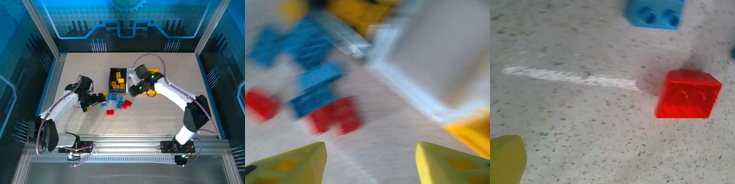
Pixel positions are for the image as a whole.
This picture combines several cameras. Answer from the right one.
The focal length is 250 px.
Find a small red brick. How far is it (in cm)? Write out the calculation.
Location: (687, 93)
Edges: (688, 69), (688, 118)
Apparent span = 118 - 69 = 49 px
True span: about 3.7 cm
Depth = focal length * true span / apparent span = 250 * 3.7 / 49 = 18.9 cm
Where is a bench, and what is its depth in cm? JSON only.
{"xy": [535, 2], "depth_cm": 14.2}
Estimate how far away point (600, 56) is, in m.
0.170
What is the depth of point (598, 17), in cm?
15.8
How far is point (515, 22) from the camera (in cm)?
14.3
